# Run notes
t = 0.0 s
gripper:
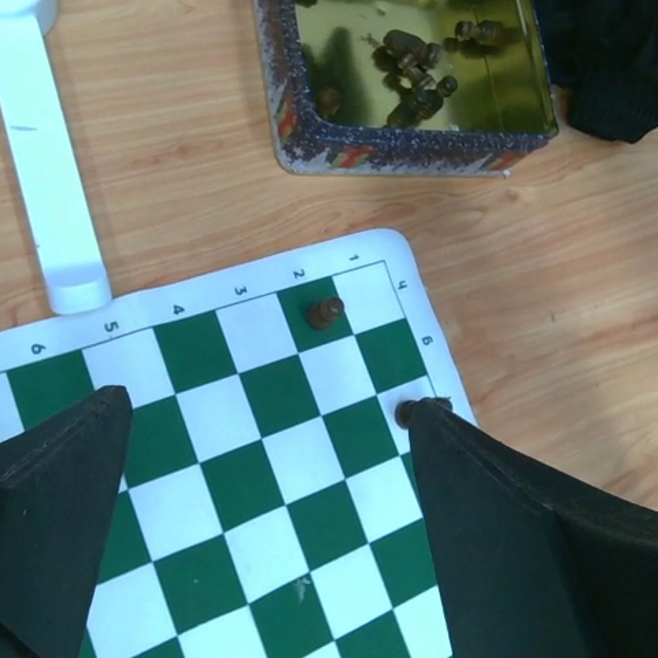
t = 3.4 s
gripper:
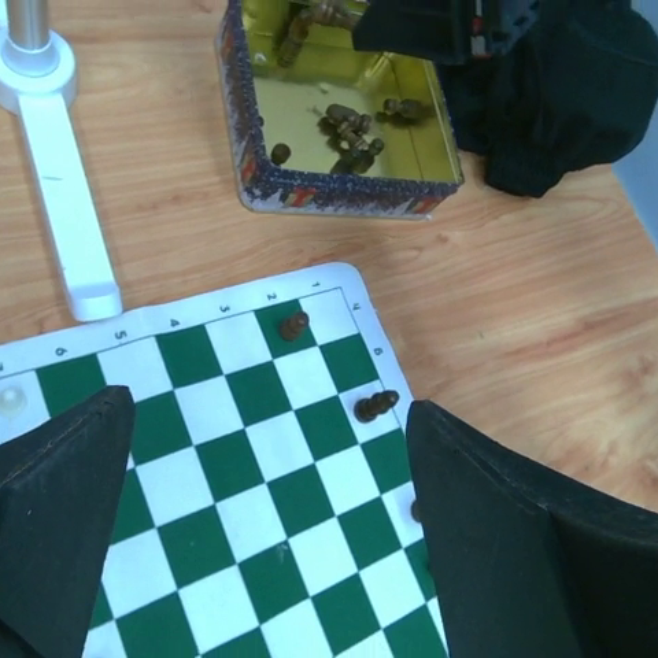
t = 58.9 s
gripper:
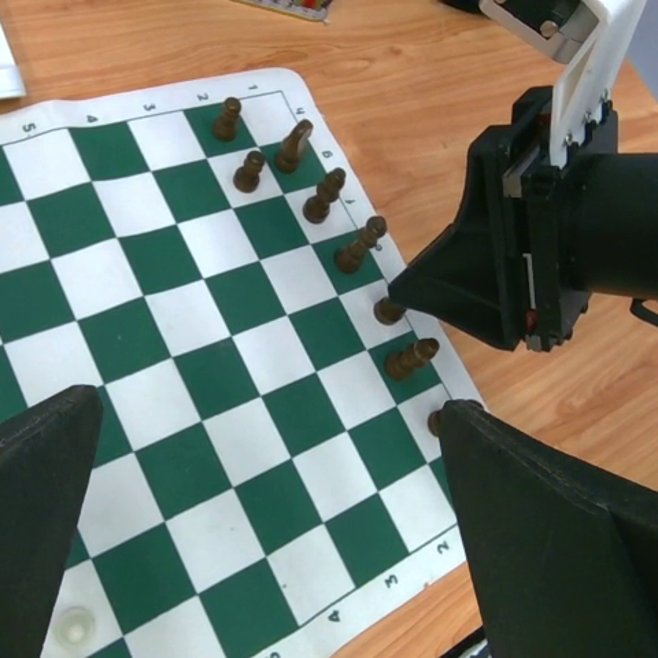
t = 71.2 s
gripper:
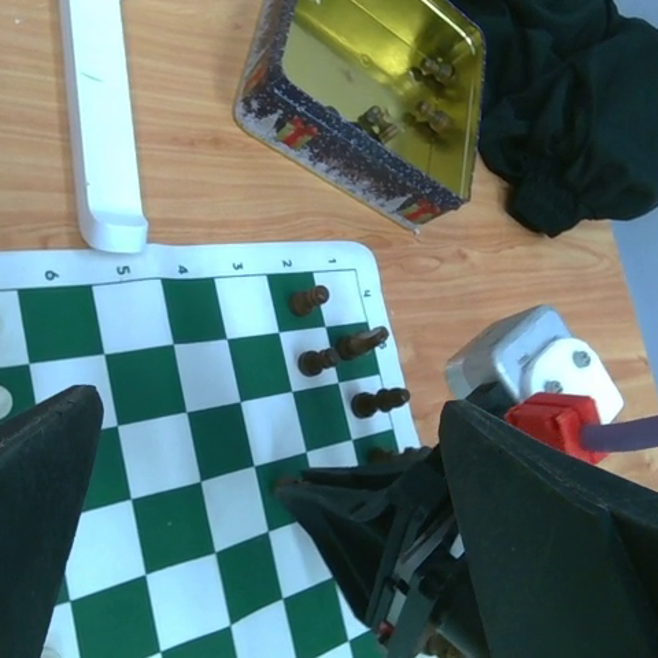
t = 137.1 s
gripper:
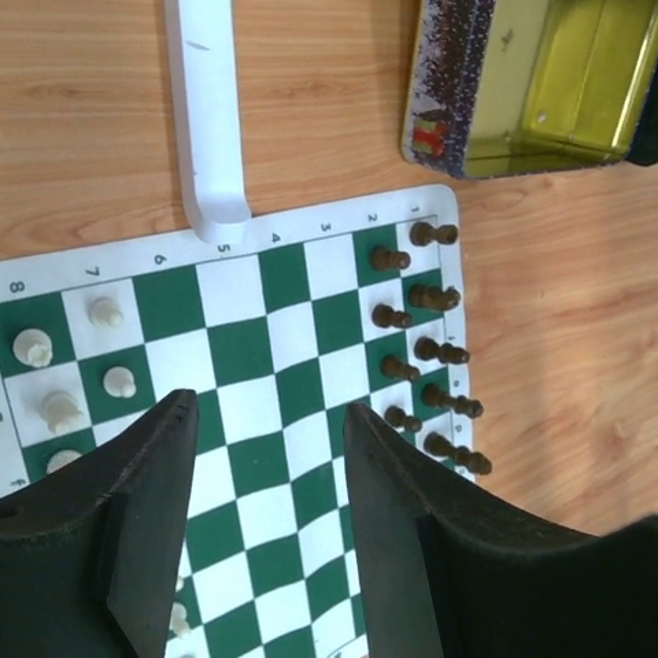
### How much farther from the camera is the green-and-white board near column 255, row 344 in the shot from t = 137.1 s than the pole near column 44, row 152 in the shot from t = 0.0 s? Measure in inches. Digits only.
2.5

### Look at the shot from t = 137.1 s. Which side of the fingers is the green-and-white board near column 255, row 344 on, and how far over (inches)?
0.4 left

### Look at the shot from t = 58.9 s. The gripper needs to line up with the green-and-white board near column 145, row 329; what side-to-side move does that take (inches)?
2.7 left

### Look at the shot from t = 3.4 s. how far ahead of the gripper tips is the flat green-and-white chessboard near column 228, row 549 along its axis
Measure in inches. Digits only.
1.8

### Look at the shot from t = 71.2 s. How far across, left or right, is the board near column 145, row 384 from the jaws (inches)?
2.6 left

